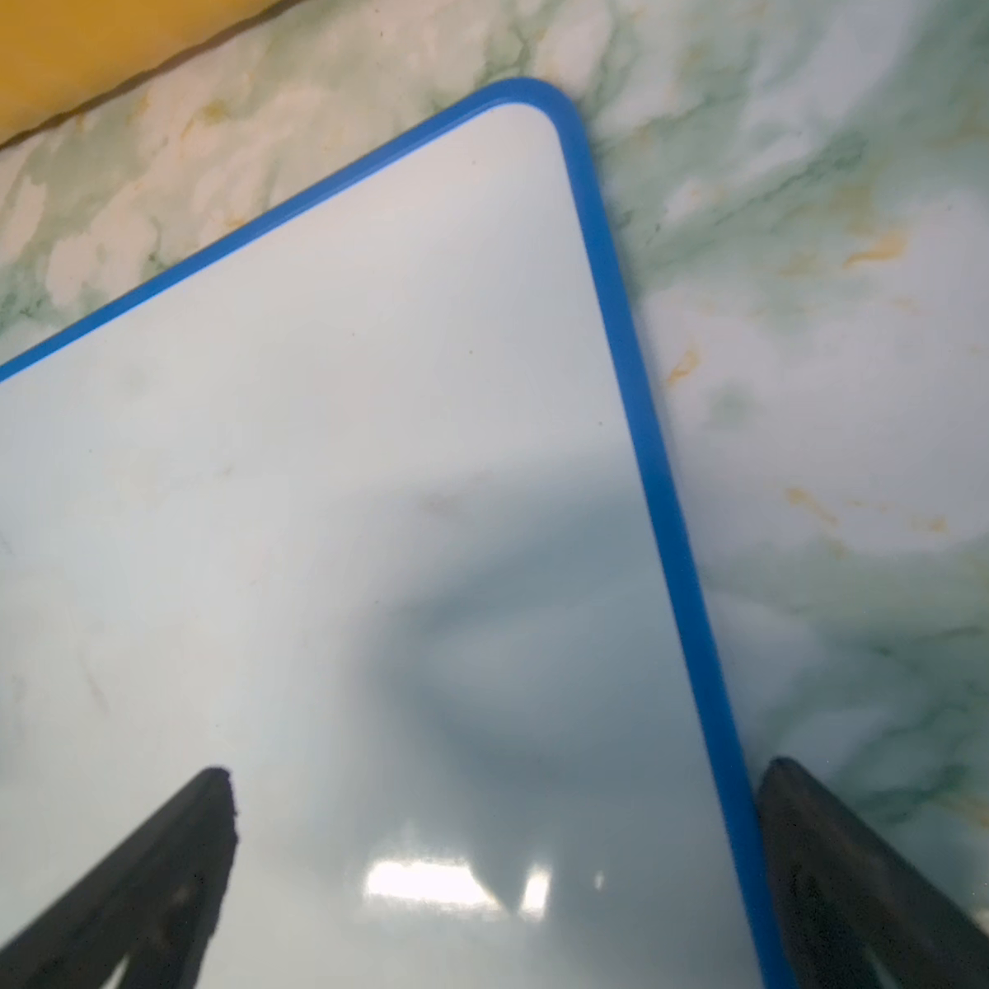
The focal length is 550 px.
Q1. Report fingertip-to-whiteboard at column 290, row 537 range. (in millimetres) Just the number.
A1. 78

